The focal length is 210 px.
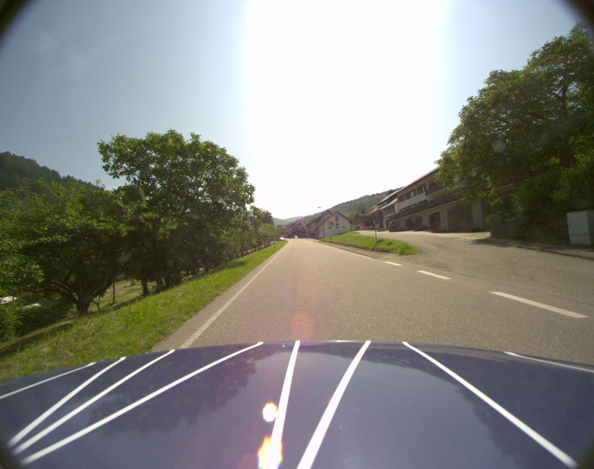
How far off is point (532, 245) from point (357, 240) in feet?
50.5

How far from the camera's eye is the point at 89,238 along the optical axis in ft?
22.0

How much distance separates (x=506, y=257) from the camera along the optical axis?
29.7ft

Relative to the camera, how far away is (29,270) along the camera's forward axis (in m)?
4.25

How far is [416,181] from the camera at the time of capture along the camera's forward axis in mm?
36661

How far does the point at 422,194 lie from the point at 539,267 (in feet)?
108

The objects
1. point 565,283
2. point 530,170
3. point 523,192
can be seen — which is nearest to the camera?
point 565,283

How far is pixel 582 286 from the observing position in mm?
5120

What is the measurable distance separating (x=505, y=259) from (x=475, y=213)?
782 inches

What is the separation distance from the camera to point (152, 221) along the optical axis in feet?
23.2

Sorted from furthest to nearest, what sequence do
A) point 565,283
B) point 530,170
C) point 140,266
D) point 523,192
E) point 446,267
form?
point 530,170 > point 523,192 > point 446,267 > point 140,266 > point 565,283

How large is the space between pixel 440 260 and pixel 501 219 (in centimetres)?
738

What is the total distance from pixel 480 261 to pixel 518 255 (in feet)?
6.65

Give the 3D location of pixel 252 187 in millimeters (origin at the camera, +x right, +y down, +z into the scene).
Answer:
(-2852, -3098, 13154)

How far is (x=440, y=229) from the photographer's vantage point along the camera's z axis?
30.0 metres

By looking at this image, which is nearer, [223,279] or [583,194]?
[223,279]

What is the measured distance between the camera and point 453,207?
90.7ft

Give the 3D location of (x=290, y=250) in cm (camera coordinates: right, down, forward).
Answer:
(-89, 157, 2450)

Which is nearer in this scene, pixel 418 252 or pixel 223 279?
pixel 223 279

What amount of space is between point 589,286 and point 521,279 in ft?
3.97

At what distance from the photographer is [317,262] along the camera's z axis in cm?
1277

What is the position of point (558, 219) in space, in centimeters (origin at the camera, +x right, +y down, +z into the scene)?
(1252, -86, 1003)

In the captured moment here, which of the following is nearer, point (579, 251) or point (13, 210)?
point (13, 210)
